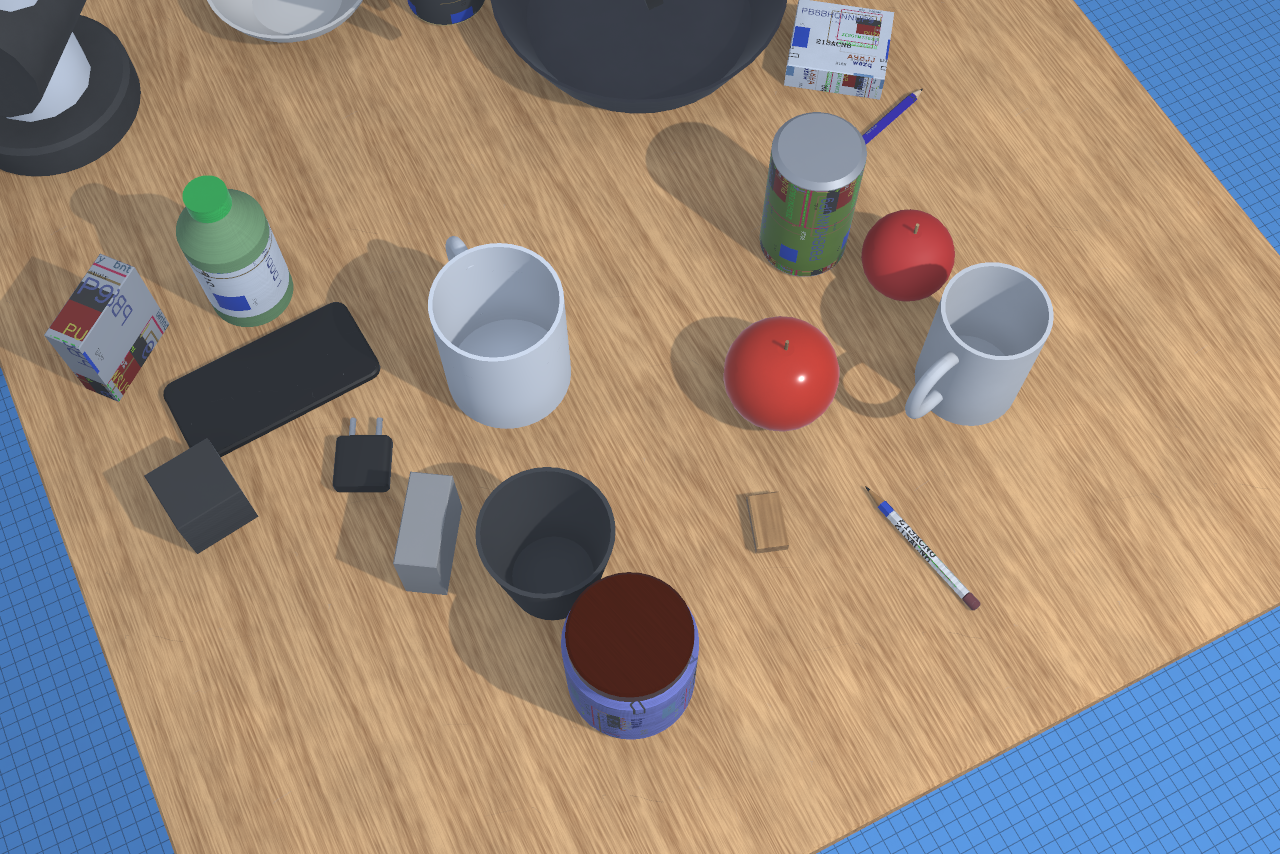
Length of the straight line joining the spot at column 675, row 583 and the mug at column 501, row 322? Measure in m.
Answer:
Around 0.239 metres.
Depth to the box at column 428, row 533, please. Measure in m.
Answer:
Around 0.943 metres.
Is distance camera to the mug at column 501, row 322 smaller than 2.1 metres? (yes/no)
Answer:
Yes.
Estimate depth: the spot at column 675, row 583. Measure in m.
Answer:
Around 0.989 metres.
